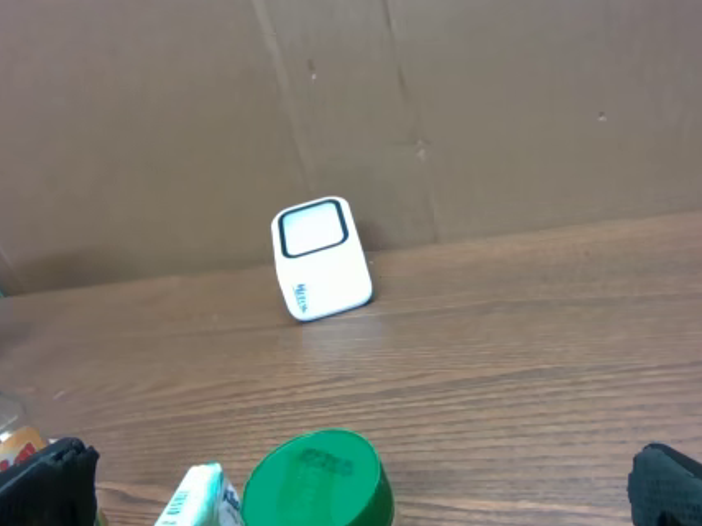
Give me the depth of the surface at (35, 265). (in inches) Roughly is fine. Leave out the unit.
38

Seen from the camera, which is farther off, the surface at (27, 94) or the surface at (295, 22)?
surface at (27, 94)

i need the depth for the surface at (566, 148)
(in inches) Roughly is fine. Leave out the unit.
22

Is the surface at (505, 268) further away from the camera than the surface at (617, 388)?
yes

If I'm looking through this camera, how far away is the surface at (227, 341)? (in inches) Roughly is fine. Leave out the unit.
22

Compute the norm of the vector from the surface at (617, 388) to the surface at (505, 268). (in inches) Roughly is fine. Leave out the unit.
8

